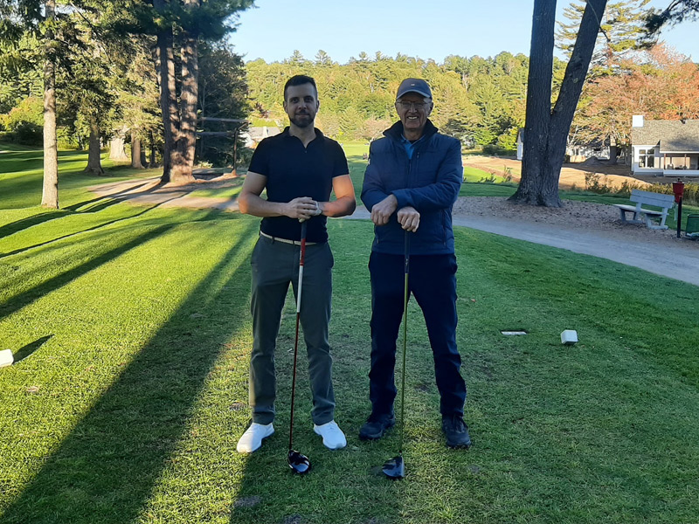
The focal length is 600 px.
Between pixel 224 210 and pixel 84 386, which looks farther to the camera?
pixel 224 210

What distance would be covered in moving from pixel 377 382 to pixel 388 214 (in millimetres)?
1045

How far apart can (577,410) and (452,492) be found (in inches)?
55.1

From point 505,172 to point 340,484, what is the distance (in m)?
39.2

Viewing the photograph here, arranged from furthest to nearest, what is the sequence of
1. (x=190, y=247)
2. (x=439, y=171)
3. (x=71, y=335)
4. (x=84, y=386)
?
(x=190, y=247), (x=71, y=335), (x=84, y=386), (x=439, y=171)

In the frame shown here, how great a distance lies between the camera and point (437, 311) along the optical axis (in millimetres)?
3391

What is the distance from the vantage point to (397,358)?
500 centimetres

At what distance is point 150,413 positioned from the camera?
12.4 feet

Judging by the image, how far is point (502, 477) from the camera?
303 centimetres

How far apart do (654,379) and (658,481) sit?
5.64ft

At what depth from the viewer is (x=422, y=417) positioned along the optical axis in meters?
3.78

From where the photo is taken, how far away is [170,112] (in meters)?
25.1

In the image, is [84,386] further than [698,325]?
No

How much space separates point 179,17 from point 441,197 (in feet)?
68.1

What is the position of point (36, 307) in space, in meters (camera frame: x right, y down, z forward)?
(-3.34, 0.49, 6.39)

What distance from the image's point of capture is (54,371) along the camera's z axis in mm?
4465

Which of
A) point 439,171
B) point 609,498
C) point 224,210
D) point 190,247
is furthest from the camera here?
point 224,210

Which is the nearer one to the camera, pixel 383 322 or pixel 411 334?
pixel 383 322

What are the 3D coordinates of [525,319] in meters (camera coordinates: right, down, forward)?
(1.82, 0.59, 6.20)

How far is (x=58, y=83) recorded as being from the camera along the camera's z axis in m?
18.4

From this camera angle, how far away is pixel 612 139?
62.6 m

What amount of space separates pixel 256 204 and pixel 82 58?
18344 mm

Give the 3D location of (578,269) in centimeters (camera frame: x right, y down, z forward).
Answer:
(364, 12, 951)
